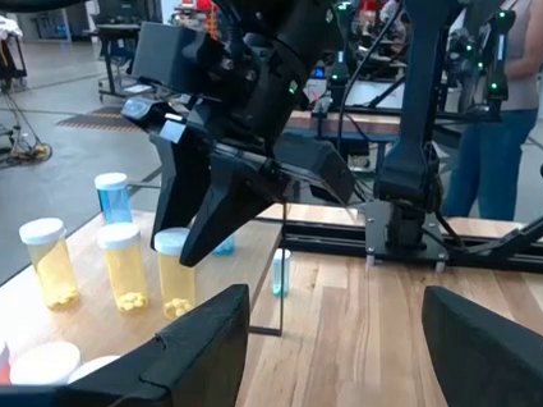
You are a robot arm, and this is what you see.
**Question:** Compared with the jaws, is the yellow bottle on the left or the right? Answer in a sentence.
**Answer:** Aligning the TCP with the yellow bottle requires a shift to the left.

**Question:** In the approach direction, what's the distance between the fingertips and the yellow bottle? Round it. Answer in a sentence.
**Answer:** The forward distance from the fingertips along the tool axis to the yellow bottle is 6 inches.

